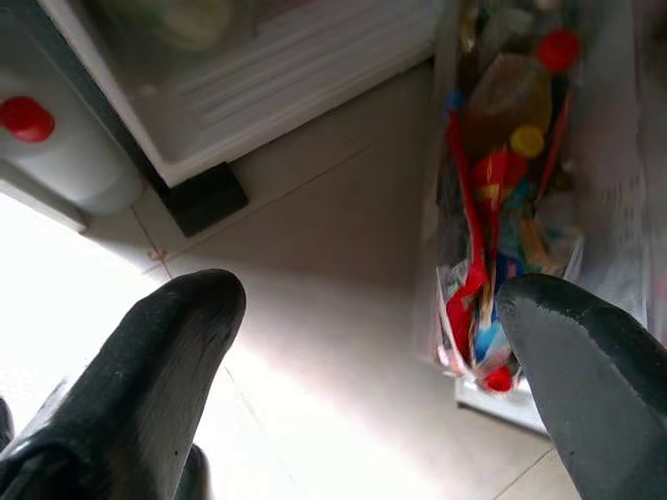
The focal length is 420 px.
[request] Along the viewing direction, how far away is the red cap at (28, 117)?
[A] 40.2 centimeters
[B] 27.9 centimeters
[reply] A
[request] how far away is the spot at (67, 181) from the camera in this shot
[A] 101.9 centimeters
[B] 49.0 centimeters
[reply] B
[request] i need the depth for the white ribbed fridge panel at (282, 73)
[A] 13.7 centimeters
[B] 60.5 centimeters
[C] 6.5 centimeters
[D] 28.8 centimeters
[reply] B
[request] Are the camera and the spot at (54, 289) separated by more than 40 centimeters?
[A] No
[B] Yes
[reply] B
[request] What depth would a depth sensor at the camera report for the spot at (499, 383)?
[A] 12.5 centimeters
[B] 38.2 centimeters
[C] 66.8 centimeters
[D] 21.9 centimeters
[reply] B
